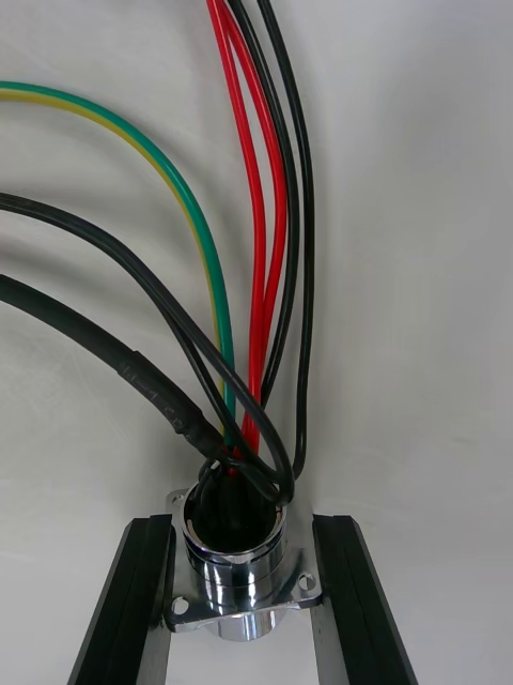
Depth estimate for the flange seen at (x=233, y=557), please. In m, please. It's about 0.081m away.
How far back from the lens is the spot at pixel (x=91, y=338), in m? Roughly 0.079m.
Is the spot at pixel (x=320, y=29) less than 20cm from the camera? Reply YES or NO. YES
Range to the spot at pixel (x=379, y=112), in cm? Somewhere near 8.9cm.
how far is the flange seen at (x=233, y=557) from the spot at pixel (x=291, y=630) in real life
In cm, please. About 5.1cm, straight-line.
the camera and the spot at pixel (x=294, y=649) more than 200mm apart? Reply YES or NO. NO
